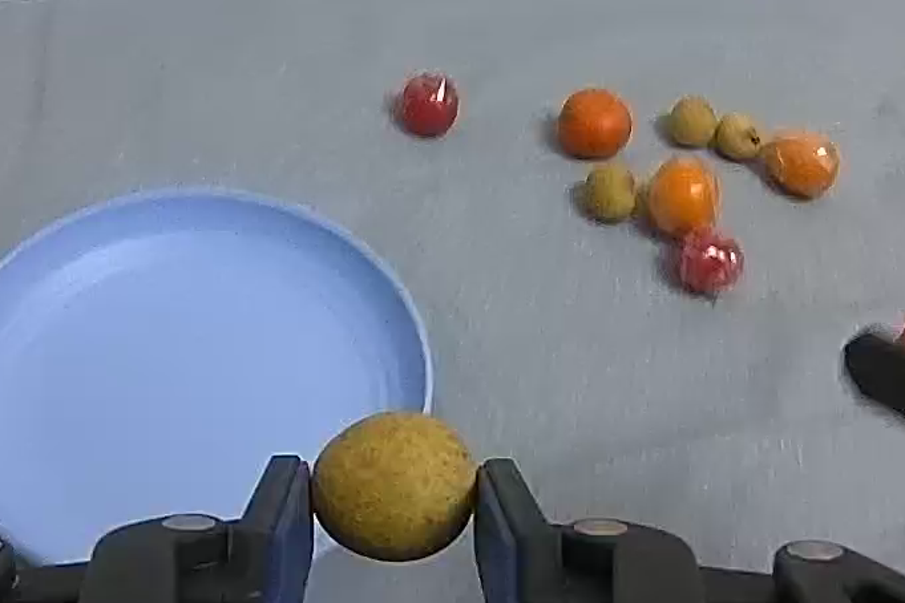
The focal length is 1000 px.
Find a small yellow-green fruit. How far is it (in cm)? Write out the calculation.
Position in the image: (399, 473)
Edges: (394, 412), (394, 561)
Apparent span = 561 − 412 = 149 px
True span ≈ 2.2 cm
Distance from the camera = focal length × true span ÷ apparent span = 1000 × 2.2 ÷ 149 = 14.8 cm
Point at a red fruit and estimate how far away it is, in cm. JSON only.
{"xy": [428, 101], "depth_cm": 52.2}
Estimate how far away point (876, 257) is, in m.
0.480
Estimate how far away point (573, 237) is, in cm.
48.3
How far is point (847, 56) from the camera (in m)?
0.605
